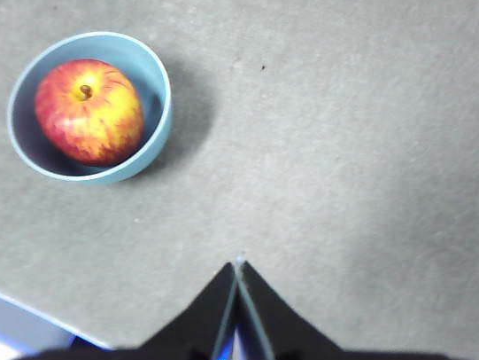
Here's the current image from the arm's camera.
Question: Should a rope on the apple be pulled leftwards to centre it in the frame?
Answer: No.

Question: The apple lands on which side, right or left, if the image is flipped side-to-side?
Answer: Right.

